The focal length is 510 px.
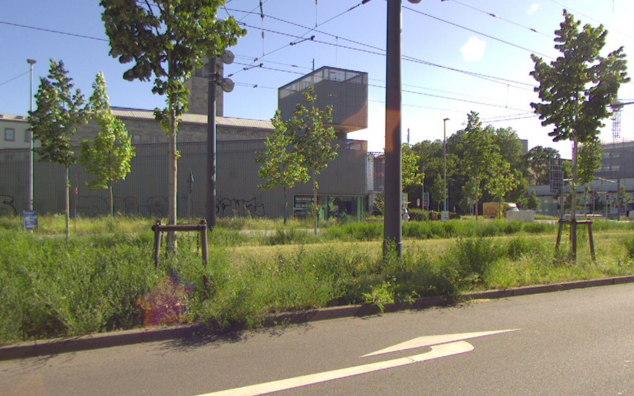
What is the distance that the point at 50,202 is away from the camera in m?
34.2

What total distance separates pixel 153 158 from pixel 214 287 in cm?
3301

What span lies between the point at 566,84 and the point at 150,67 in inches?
398

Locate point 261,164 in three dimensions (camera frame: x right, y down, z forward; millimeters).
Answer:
(-3942, -2215, 35411)

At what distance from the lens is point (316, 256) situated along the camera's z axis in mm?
9843

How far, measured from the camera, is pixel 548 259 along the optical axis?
1163cm

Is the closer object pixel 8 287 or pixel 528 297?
pixel 8 287

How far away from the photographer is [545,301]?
7.93 m

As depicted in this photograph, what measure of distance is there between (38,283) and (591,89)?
1130 cm

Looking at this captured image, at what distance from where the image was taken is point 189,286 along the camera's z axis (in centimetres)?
641

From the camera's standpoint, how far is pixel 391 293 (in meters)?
7.31

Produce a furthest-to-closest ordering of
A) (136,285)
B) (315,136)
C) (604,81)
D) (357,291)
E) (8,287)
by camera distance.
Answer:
(315,136) > (604,81) > (357,291) > (136,285) > (8,287)

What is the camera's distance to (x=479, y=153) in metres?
26.8

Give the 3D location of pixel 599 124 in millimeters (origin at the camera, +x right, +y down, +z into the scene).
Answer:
(6366, -1608, 11918)

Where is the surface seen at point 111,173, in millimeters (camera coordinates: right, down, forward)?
(-14876, -1717, 36241)

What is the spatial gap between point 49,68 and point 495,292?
14458 mm

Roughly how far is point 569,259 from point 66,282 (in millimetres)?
10314

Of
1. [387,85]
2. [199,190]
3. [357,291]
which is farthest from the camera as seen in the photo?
[199,190]

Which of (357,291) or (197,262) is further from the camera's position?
(357,291)

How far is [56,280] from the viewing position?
18.4 ft

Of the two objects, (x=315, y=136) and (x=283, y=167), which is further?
(x=283, y=167)

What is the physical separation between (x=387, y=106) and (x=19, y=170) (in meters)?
31.2

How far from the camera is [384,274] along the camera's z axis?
357 inches
